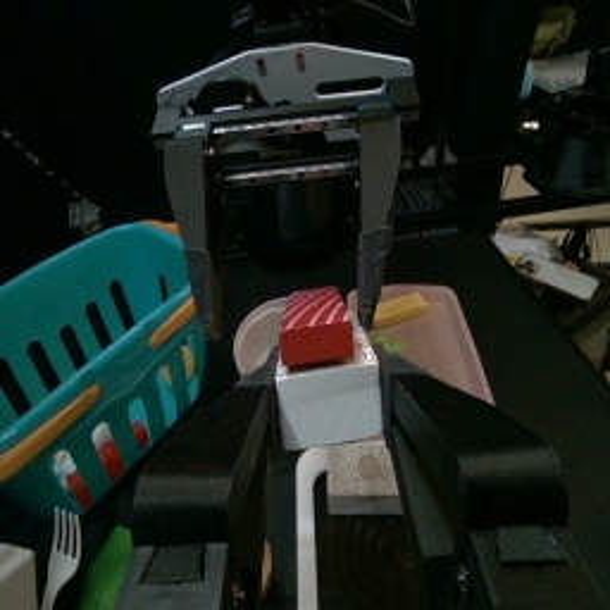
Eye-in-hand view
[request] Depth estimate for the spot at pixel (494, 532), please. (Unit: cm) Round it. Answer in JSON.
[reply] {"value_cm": 7}
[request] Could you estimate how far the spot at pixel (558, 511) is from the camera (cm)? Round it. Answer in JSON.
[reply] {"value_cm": 7}
